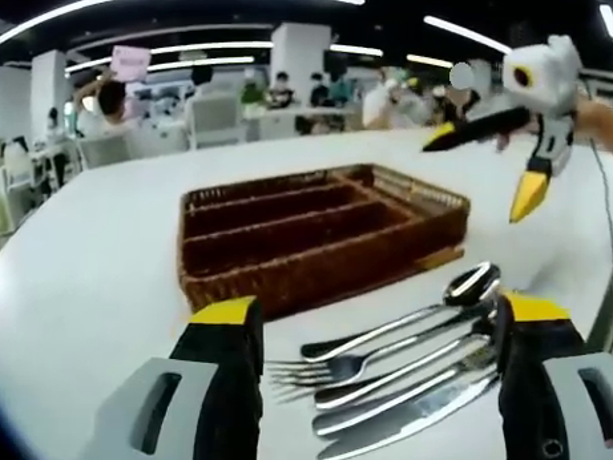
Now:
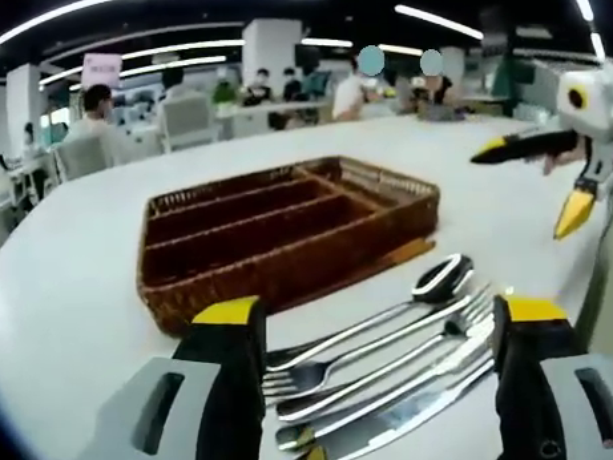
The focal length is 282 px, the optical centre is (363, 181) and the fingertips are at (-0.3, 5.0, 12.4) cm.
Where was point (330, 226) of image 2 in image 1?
[366, 230]
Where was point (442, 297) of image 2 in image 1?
[470, 301]
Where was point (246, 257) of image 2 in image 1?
[287, 254]
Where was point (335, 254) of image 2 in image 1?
[371, 256]
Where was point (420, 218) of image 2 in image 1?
[451, 228]
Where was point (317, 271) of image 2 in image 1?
[353, 272]
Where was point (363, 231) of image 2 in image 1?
[399, 237]
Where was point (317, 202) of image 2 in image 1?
[353, 207]
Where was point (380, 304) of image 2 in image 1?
[413, 304]
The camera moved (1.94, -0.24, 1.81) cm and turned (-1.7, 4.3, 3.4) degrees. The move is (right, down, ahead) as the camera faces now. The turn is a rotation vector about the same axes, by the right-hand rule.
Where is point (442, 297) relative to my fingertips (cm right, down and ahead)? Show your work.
Match in image 1: (470, 301)
Lens distortion: too large to triangulate
Depth ≈ 22.2 cm
Right of the camera ≈ 6.8 cm
Down from the camera ≈ 9.9 cm
From the fingertips = (right, down, depth) − fingertips = (6.8, 9.9, 22.2) − (-0.3, 5.0, 12.4) = (7.1, 4.9, 9.8) cm
Is that point where the fingertips would close? no
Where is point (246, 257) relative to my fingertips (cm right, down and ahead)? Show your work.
Match in image 1: (287, 254)
Lens distortion: too large to triangulate
Depth ≈ 28.5 cm
Right of the camera ≈ -12.9 cm
Down from the camera ≈ 8.4 cm
From the fingertips = (right, down, depth) − fingertips = (-12.9, 8.4, 28.5) − (-0.3, 5.0, 12.4) = (-12.6, 3.4, 16.1) cm
Is that point where the fingertips would close? no
